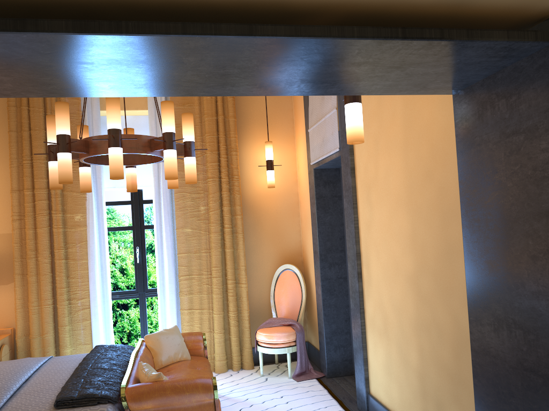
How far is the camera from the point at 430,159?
8.90ft

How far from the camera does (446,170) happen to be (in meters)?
2.55

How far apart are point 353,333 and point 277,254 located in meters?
1.82

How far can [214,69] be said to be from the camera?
156 cm

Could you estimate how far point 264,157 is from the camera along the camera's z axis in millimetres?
5647

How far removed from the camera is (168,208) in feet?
17.3

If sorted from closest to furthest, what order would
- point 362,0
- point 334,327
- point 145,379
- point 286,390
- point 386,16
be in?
1. point 362,0
2. point 386,16
3. point 145,379
4. point 286,390
5. point 334,327

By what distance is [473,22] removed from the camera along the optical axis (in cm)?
153

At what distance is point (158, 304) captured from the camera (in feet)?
17.3

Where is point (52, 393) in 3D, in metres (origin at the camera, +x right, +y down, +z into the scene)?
(-1.50, 1.20, 3.20)

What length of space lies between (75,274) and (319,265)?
258 cm

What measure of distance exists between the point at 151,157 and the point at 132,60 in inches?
93.9

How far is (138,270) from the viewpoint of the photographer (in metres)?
5.55

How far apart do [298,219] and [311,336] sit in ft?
4.51

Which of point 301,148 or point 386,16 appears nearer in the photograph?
point 386,16

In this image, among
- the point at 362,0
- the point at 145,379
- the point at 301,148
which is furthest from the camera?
the point at 301,148

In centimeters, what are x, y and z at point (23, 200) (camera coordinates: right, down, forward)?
(-264, -15, 499)

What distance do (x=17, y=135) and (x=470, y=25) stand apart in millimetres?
4786

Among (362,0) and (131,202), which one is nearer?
(362,0)

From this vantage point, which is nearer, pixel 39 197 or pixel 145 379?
pixel 145 379

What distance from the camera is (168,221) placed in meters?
5.25

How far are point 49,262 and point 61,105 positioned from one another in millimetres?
2430

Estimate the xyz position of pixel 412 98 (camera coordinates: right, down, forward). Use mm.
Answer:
(834, -709, 2881)
